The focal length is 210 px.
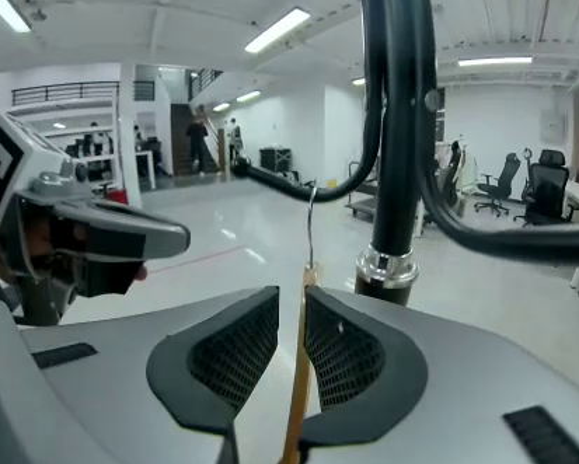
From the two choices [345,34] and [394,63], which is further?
[345,34]

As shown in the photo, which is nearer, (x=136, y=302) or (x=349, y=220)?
(x=136, y=302)

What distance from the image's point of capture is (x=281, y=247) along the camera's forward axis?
2.369m

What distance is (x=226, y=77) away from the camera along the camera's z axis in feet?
14.204

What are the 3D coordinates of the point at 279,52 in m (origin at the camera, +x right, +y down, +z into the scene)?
(-0.171, -3.036, 2.774)

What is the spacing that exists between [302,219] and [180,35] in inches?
136.98

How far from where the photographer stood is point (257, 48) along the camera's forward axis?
2.142m

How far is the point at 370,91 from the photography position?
123 millimetres

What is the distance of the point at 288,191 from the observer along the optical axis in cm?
17.8

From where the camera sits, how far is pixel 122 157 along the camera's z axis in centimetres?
279.6

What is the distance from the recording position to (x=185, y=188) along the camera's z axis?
13.411 ft

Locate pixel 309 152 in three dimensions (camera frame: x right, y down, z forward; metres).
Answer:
(0.455, -1.798, 4.517)

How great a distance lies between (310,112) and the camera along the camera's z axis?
4104 mm

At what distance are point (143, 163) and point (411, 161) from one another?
5735 mm

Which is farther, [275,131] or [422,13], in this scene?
[275,131]

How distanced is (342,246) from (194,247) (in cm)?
166.3

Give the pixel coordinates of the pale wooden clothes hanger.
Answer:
(299, 396)

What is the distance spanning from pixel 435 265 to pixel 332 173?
10.619 feet
